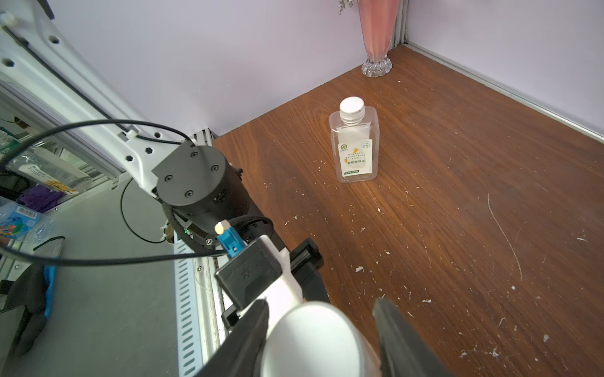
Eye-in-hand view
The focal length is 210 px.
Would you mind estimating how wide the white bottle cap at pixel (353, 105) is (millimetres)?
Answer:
I'd estimate 39 millimetres.
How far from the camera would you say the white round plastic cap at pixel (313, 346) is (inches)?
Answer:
The camera is 2.9 inches from the white round plastic cap at pixel (313, 346).
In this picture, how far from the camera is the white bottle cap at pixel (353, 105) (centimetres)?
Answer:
Somewhere near 33.4 centimetres.
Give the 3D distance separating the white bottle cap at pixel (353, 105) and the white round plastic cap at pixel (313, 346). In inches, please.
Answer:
It comes to 12.6 inches.
